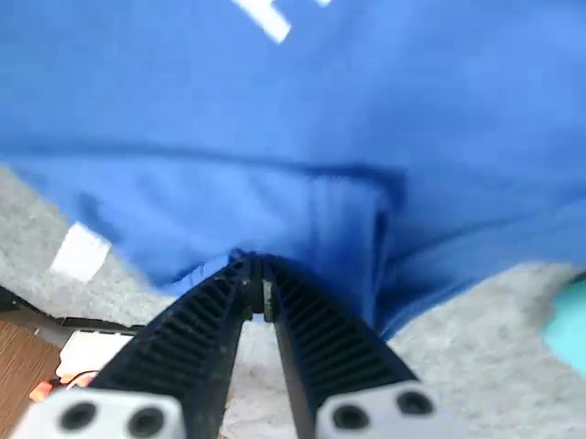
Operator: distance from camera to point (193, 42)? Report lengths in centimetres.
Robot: 10.7
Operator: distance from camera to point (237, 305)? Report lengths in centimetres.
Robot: 11.6
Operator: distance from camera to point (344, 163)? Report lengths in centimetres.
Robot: 11.7
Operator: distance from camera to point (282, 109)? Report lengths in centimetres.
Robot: 11.4
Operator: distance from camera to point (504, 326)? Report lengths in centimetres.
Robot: 16.9
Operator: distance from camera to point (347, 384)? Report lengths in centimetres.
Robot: 8.5
